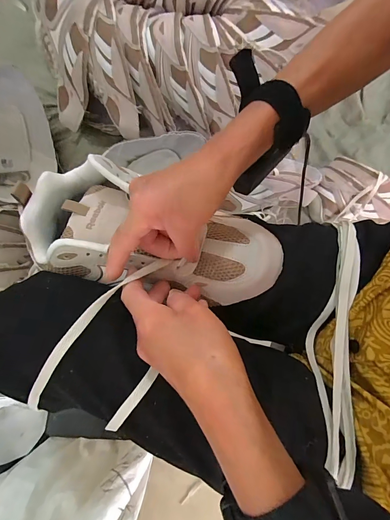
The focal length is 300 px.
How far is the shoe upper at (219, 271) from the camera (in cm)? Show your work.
Opposite edges: (26, 205), (284, 258)
True size ≈ 25.2 cm
Size in the image = √((284 - 26)² + (258 - 205)²) = 263 px
Depth = focal length × true size / size in the image = 300 × 25.2 / 263 = 28.7 cm
